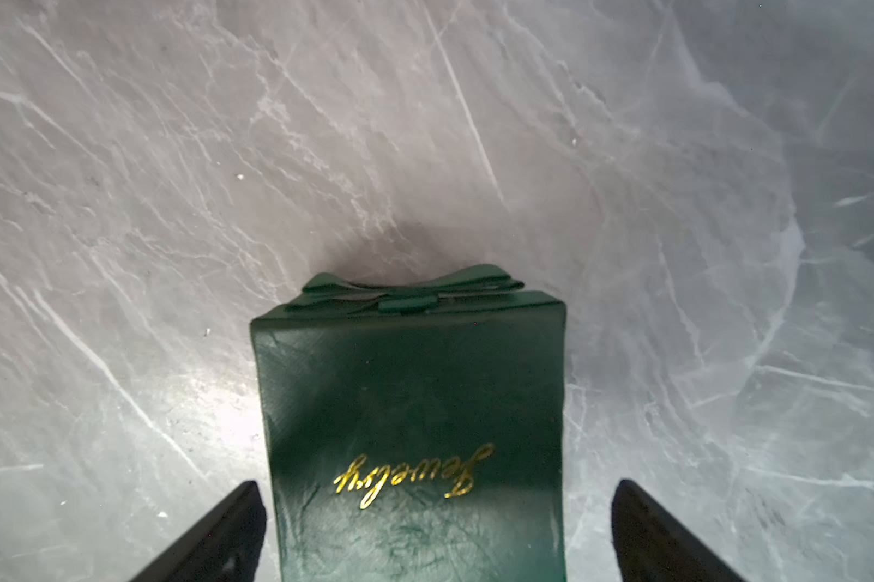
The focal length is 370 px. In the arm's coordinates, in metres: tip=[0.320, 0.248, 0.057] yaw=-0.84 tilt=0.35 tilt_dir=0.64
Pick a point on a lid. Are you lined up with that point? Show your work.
Lid: pixel (413, 426)
Spot straight below the gripper: (439, 496)
Gap right in the image ~ -0.007 m
Gap up in the image ~ 0.019 m
Image right, in the arm's axes = (cos(yaw), sin(yaw)) = (cos(-0.84), sin(-0.84)) = (0.667, -0.745)
Image up, in the arm's axes = (-sin(yaw), cos(yaw)) = (0.745, 0.667)
Move = gap right * image right + gap up * image up = -0.007 * (0.667, -0.745) + 0.019 * (0.745, 0.667) = (0.009, 0.018) m
New position = tip + move = (0.320, 0.248) + (0.009, 0.018) = (0.329, 0.266) m
Length of the move = sqrt(0.009**2 + 0.018**2) = 0.02012 m
Lined up (within 0.02 m)? 0.02012 >= 0.02, so no
